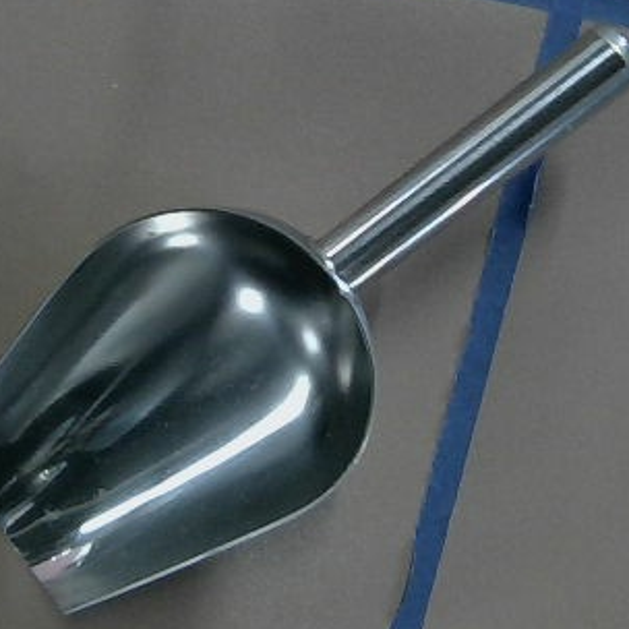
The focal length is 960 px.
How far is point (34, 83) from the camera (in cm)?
30.9
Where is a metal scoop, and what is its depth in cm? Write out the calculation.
Location: (183, 400)
Edge pixels: (6, 533), (623, 39)
Size in pixels = √((623 - 6)² + (533 - 39)²) = 790 px
True size ≈ 22.9 cm
Distance from the camera = focal length × true size / size in pixels = 960 × 22.9 / 790 = 27.8 cm
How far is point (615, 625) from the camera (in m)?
0.306
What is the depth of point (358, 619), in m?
0.313
